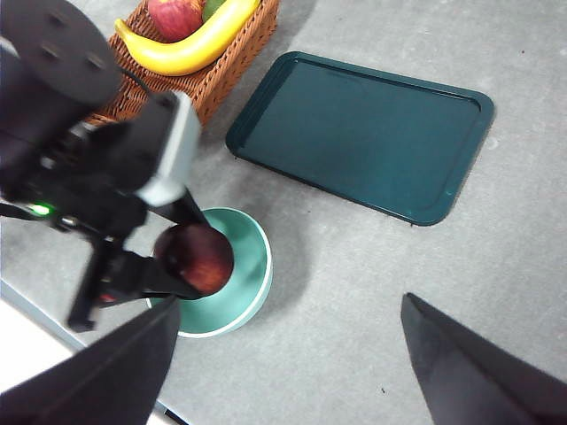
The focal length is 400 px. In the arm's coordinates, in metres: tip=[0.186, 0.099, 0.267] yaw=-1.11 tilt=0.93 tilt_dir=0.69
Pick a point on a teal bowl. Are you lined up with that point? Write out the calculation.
Teal bowl: at (219, 313)
Where the gripper would land if lowered vertically: (374, 394)
Error right in the picture ≈ -0.128 m
Error up in the picture ≈ 0.064 m
Picture right, in the arm's axes = (cos(yaw), sin(yaw)) = (cos(-1.11), sin(-1.11)) = (0.445, -0.896)
Picture up, in the arm's axes = (-sin(yaw), cos(yaw)) = (0.896, 0.445)
Move = error right * picture right + error up * picture up = -0.128 * (0.445, -0.896) + 0.064 * (0.896, 0.445) = (0.000, 0.143) m
New position = tip + move = (0.186, 0.099) + (0.000, 0.143) = (0.186, 0.242) m
Length of the move = sqrt(0.000^2 + 0.143^2) = 0.143 m
Lined up (within 0.02 m)? 0.143 >= 0.02, so no
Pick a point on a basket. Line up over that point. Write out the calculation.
Basket: at (207, 86)
Where the gripper would land if lowered vertically: (374, 394)
Error right in the picture ≈ -0.147 m
Error up in the picture ≈ 0.310 m
Picture right, in the arm's axes = (cos(yaw), sin(yaw)) = (cos(-1.11), sin(-1.11)) = (0.445, -0.896)
Picture up, in the arm's axes = (-sin(yaw), cos(yaw)) = (0.896, 0.445)
Move = error right * picture right + error up * picture up = -0.147 * (0.445, -0.896) + 0.310 * (0.896, 0.445) = (0.212, 0.270) m
New position = tip + move = (0.186, 0.099) + (0.212, 0.270) = (0.398, 0.369) m
Length of the move = sqrt(0.212^2 + 0.270^2) = 0.343 m
Lined up before moving (within 0.02 m)? 0.343 >= 0.02, so no
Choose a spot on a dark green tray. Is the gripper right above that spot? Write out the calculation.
Dark green tray: at (388, 142)
Where the gripper would land if lowered vertically: (374, 394)
Error right in the picture ≈ 0.040 m
Error up in the picture ≈ 0.243 m
Picture right, in the arm's axes = (cos(yaw), sin(yaw)) = (cos(-1.11), sin(-1.11)) = (0.445, -0.896)
Picture up, in the arm's axes = (-sin(yaw), cos(yaw)) = (0.896, 0.445)
Move = error right * picture right + error up * picture up = 0.040 * (0.445, -0.896) + 0.243 * (0.896, 0.445) = (0.236, 0.072) m
New position = tip + move = (0.186, 0.099) + (0.236, 0.072) = (0.422, 0.171) m
Length of the move = sqrt(0.236^2 + 0.072^2) = 0.247 m
Lined up (within 0.02 m)? 0.247 >= 0.02, so no
